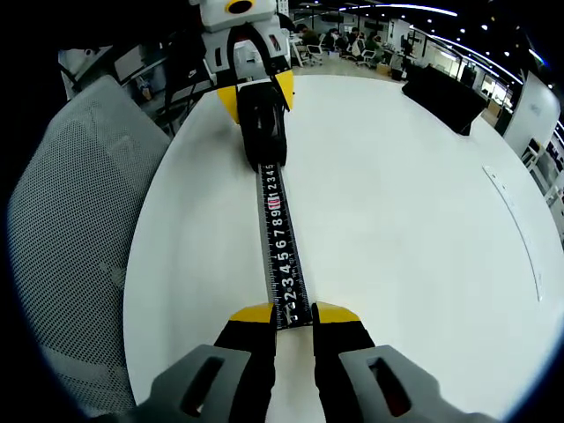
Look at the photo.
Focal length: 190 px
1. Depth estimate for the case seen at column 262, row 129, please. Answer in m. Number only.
0.172
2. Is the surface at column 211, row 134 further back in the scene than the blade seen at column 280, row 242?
yes
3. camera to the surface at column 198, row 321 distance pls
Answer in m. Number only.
0.120
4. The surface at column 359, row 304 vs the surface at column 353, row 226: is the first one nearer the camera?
yes
